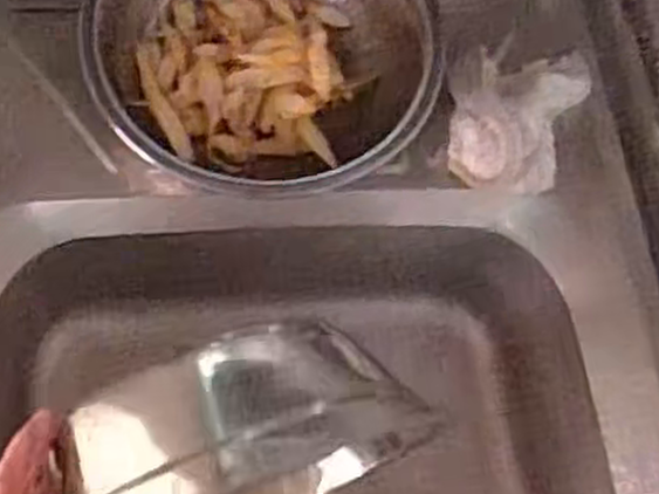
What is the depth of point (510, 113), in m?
0.63
